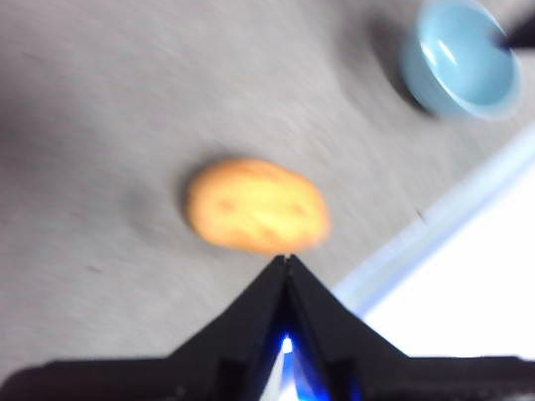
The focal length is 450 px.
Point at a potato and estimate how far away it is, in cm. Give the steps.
Position in the image: (254, 205)
Endpoints: (250, 250), (268, 162)
Span in pixels = √((268 − 250)² + (250 − 162)²) = 90 px
Real span ≈ 6.2 cm
Distance from the camera = focal length × real span / span in pixels = 450 × 6.2 / 90 = 31.0 cm
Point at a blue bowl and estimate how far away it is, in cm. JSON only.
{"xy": [458, 71], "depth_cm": 46.5}
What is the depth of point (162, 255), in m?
0.298
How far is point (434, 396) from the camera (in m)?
0.052
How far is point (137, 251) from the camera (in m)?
0.292
